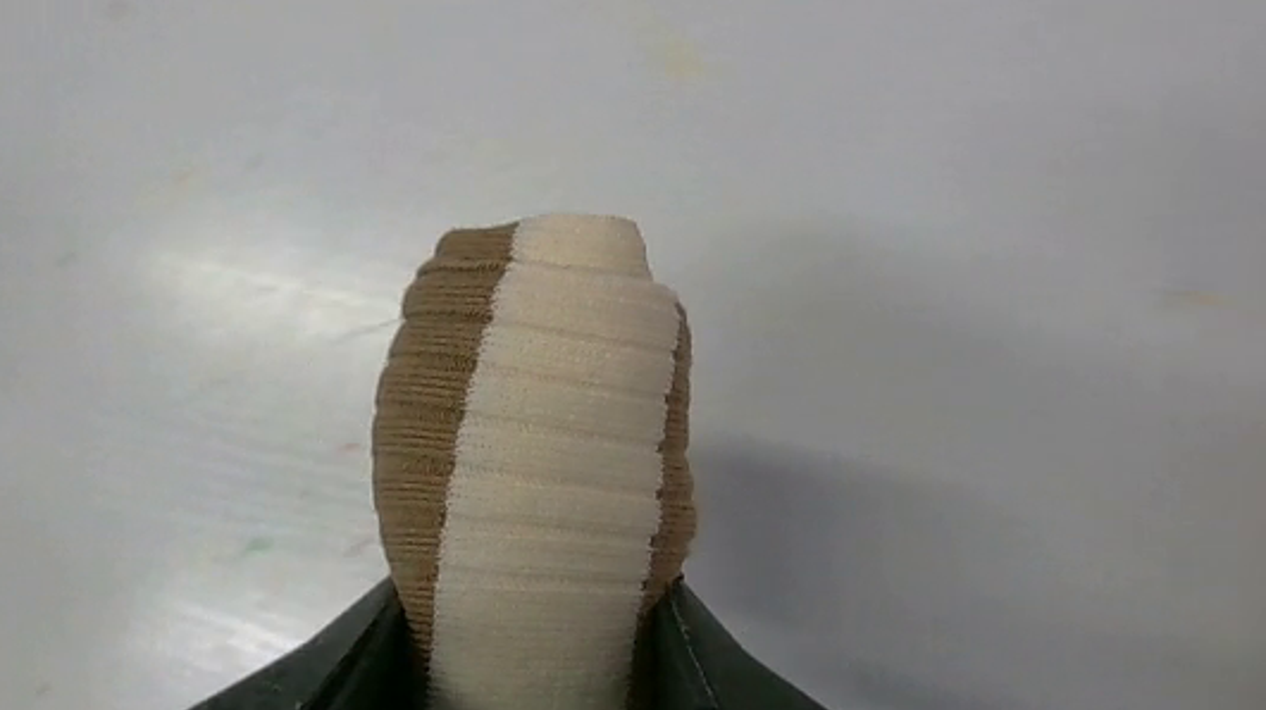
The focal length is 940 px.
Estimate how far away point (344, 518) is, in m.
0.257
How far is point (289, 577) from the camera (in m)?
0.259
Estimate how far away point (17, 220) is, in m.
0.273
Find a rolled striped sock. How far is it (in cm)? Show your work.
Pixel: (537, 506)
Edges: (389, 566), (685, 558)
Span in pixels = sqrt((685 - 389)**2 + (566 - 558)**2) = 296 px
Real span ~ 3.8 cm
Distance from the camera = focal length * real span / span in pixels = 940 * 3.8 / 296 = 12.1 cm
